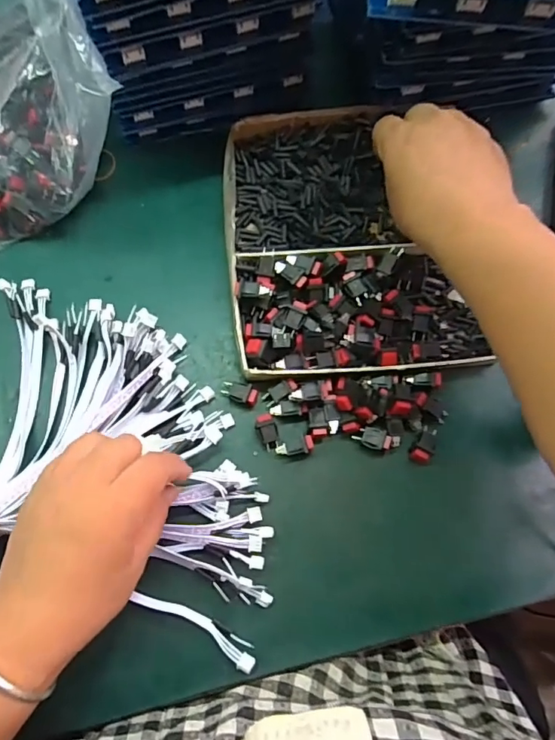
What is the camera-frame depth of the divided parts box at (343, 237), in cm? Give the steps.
Edge pixels: (357, 106), (357, 374)
Physical size across the line of sight: about 19.9 cm
Size in pixels = 374 - 106 = 268 px
Focal length: about 490 px
Depth = focal length * physical size / size in pixels = 490 * 19.9 / 268 = 36.4 cm
